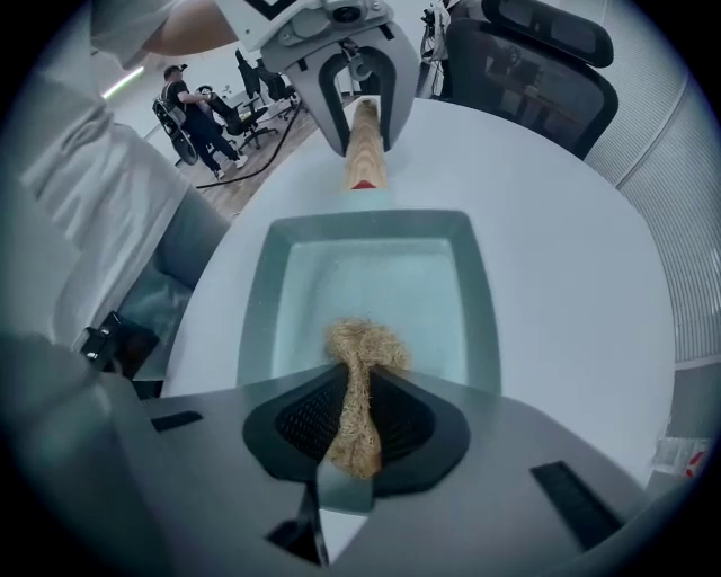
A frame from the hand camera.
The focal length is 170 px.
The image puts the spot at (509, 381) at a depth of 94 mm.
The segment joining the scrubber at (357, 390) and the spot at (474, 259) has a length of 121 mm.
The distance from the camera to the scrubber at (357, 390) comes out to 97 mm.
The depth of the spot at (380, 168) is 121 mm.
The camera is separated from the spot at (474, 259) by 111 mm.
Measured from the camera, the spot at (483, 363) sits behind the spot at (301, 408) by 35 mm.
